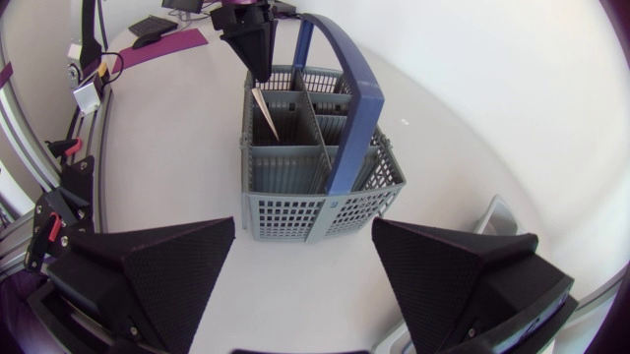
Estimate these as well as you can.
A straight line from pixel (246, 249) to the slender utensil at (266, 113) would be 172 millimetres long.
In camera coordinates, the slender utensil at (266, 113) has a depth of 278 millimetres.
From the viewpoint of this photo, pixel (323, 215) is 207 millimetres away.
The distance of pixel (323, 215) from pixel (178, 21) is about 1185 millimetres.
The vector from pixel (290, 259) to pixel (457, 97) has a length of 680 millimetres.
In the real scene, pixel (241, 237) and pixel (229, 333) are separated by 122 millimetres, point to point.
